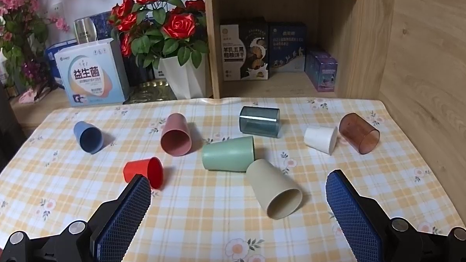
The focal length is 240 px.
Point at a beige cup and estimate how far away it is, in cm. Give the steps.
Pixel: (269, 189)
Edges: (256, 197), (289, 177)
Apparent span = sqrt((289 - 256)^2 + (197 - 177)^2) = 39 px
Real span: about 6.4 cm
Depth = focal length * real span / apparent span = 240 * 6.4 / 39 = 39.4 cm
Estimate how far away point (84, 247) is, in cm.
6.3
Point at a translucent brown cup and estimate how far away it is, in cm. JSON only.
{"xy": [353, 128], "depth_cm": 51.8}
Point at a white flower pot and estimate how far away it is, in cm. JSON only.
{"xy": [189, 82], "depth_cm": 69.8}
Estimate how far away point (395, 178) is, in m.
0.43
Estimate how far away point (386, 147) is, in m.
0.52
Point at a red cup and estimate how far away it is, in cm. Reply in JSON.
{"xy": [149, 168], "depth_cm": 43.3}
